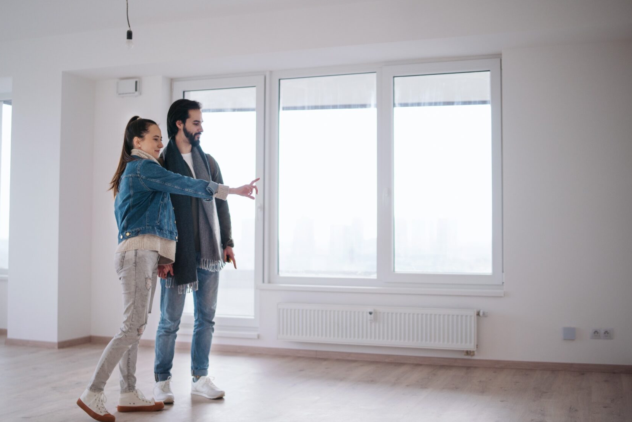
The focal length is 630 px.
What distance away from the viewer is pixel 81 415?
125 inches

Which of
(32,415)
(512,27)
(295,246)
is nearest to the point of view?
(32,415)

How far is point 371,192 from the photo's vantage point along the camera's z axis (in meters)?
4.99

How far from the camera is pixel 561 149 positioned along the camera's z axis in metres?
4.37

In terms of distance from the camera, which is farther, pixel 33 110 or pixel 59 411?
pixel 33 110

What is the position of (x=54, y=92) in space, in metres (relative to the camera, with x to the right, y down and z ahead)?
(-2.23, -1.01, 5.35)

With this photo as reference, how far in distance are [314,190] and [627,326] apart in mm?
2457

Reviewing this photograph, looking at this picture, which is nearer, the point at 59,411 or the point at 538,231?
the point at 59,411

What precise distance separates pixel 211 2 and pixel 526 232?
2779 millimetres

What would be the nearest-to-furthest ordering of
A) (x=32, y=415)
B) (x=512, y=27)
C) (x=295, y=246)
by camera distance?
(x=32, y=415) → (x=512, y=27) → (x=295, y=246)

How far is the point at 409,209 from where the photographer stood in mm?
4880

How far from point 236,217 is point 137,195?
2303mm

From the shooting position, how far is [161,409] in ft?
10.8

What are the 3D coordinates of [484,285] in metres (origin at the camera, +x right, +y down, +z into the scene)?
(1.23, 0.54, 4.65)

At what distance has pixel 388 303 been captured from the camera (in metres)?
4.77

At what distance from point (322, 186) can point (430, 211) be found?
90 cm

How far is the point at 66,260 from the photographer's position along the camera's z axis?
5347 millimetres

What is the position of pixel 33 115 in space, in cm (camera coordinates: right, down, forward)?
(-244, -83, 543)

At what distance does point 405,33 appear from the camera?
4.43m

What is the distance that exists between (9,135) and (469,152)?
4.57m

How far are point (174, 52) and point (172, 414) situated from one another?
295 cm

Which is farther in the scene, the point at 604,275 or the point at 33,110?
the point at 33,110

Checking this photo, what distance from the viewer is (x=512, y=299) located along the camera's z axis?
444 cm
